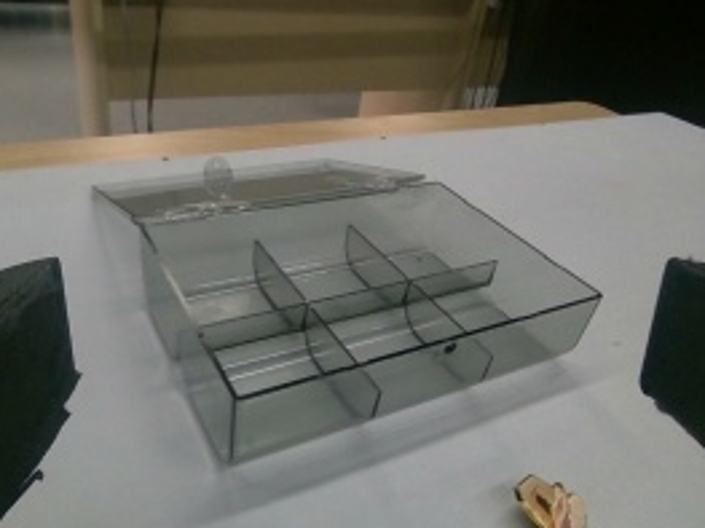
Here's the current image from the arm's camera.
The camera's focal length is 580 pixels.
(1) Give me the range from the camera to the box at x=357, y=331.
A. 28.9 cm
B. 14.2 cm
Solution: A. 28.9 cm
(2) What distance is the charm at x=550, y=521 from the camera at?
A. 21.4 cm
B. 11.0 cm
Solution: A. 21.4 cm
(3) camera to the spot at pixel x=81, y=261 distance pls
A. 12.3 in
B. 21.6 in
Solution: A. 12.3 in
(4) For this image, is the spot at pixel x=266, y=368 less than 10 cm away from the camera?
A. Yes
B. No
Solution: B. No
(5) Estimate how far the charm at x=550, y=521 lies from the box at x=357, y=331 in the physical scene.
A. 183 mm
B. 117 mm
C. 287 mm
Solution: B. 117 mm
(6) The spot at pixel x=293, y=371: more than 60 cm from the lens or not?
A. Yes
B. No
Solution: B. No
